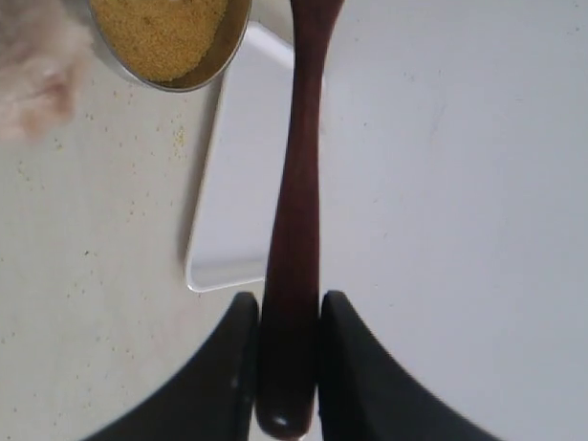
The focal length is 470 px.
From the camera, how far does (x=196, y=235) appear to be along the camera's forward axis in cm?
43.6

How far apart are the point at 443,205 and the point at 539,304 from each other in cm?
15.1

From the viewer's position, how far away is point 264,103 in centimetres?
49.0

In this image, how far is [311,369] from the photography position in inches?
4.12

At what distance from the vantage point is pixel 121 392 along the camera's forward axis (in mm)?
416

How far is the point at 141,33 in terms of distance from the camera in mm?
286

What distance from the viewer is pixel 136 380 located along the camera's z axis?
1.404 ft

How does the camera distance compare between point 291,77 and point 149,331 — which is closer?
point 149,331

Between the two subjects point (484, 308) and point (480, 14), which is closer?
point (480, 14)

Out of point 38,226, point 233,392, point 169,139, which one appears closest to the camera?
point 233,392

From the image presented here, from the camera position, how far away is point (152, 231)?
39.8 centimetres

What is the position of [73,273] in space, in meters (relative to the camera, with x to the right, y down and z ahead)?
(-0.158, 0.037, 0.341)

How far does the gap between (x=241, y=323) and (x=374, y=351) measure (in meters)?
0.03

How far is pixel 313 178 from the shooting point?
0.362 ft

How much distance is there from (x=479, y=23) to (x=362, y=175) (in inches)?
8.55

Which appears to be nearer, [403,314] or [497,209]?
[497,209]

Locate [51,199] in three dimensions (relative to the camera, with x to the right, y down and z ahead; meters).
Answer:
(-0.160, -0.014, 0.311)

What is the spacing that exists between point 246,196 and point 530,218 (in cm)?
30.5

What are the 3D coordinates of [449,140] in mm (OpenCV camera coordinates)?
(174, -90, 526)

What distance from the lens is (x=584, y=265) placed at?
0.50 meters

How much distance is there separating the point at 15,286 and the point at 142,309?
0.12m

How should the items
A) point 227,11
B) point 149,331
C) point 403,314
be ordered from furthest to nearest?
point 403,314
point 149,331
point 227,11

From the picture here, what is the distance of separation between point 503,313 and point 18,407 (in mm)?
497
